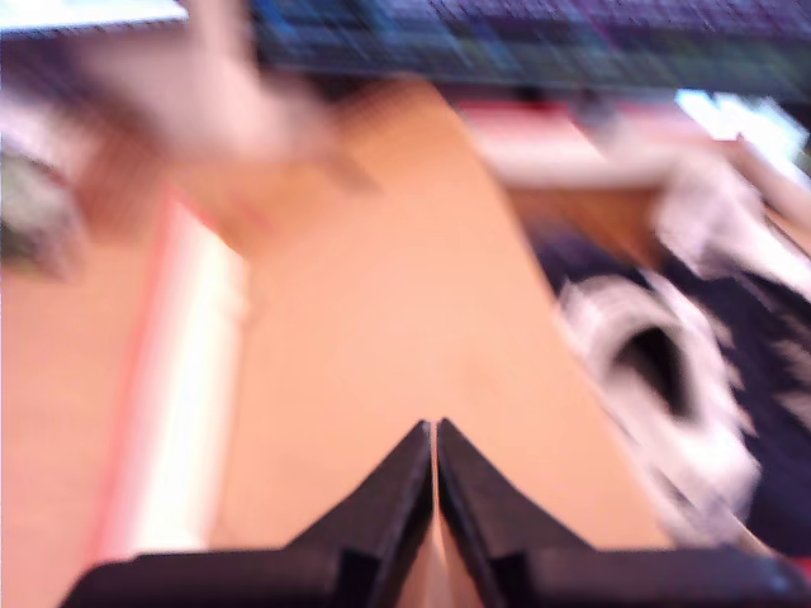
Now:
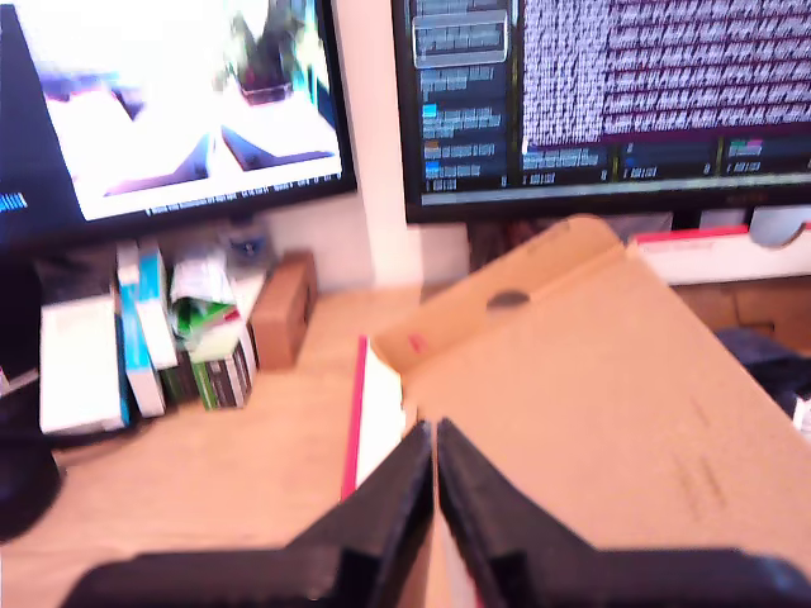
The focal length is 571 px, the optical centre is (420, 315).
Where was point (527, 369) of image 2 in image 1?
[358, 257]
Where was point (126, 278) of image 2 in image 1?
out of view
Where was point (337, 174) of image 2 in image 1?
[177, 19]
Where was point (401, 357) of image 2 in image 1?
[241, 236]
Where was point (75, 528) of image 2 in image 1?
out of view
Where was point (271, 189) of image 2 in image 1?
[95, 28]
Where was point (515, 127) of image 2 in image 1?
out of view
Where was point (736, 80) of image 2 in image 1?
out of view
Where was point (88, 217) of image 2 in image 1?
out of view
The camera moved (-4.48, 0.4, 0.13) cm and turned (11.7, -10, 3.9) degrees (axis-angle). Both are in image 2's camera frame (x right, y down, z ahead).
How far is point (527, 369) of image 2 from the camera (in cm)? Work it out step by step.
Match in image 1: (358, 257)
Lens distortion: small
With the camera's turn undone = (358, 257) rotated by (-11.7, 10, -3.9) degrees = (458, 375)
Parallax in x = 458 - 527 = -69 px
Pixels from centre = 458 - 420 = 38 px
Depth = (focal length × move right - pixels from centre × move ahead) / parallax = (571 × (-4.48) - 38 × 0.13) / (-69) = (-2558.08 - 4.94) / (-69) = -2563.02 / (-69) = 37.1 cm
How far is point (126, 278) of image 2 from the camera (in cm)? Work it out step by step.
Match in image 1: out of view, so can't triangulate
Estimated depth ≈ 46.9 cm
